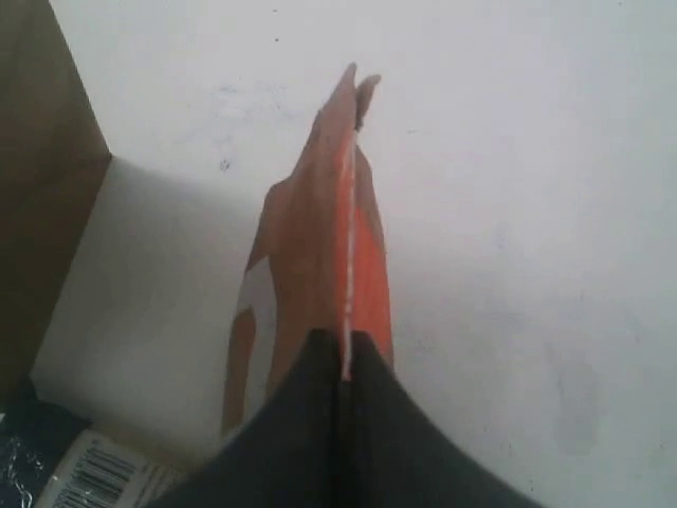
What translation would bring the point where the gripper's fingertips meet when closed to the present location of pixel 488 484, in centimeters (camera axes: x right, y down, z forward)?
(1.7, -0.3, -5.6)

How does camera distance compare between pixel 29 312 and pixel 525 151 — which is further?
pixel 525 151

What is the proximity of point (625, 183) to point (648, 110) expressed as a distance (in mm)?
73

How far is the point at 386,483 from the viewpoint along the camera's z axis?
6.4 centimetres

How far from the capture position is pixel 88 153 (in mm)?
265

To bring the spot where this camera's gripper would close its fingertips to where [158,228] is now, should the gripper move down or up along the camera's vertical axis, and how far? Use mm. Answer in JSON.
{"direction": "up", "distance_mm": 36}

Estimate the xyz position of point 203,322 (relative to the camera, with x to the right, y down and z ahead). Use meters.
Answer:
(-0.073, 0.050, 0.286)

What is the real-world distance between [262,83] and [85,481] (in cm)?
24.3

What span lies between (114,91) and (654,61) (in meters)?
0.406

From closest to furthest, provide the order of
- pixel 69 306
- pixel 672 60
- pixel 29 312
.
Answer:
pixel 29 312, pixel 69 306, pixel 672 60

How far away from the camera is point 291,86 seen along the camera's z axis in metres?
0.347

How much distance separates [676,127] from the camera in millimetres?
403

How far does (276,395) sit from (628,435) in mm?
305

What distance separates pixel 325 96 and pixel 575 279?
204 millimetres

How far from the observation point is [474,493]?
0.062 m

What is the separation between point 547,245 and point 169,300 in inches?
9.43

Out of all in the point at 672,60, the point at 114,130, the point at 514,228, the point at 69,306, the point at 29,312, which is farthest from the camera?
the point at 672,60

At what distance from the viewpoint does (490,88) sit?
380 mm

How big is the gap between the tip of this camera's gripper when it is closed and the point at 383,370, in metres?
0.026

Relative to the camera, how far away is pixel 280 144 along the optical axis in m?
0.331

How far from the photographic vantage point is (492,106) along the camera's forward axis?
1.230ft

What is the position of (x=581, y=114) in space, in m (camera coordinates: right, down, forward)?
(0.180, -0.086, 0.389)

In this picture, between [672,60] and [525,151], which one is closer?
[525,151]

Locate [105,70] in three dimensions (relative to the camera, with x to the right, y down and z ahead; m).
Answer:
(-0.142, -0.099, 0.322)

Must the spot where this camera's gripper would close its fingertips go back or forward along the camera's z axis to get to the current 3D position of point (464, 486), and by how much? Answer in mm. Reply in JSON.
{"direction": "back", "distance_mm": 57}

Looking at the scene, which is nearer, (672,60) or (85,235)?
(85,235)

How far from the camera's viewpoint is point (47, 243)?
0.242 metres
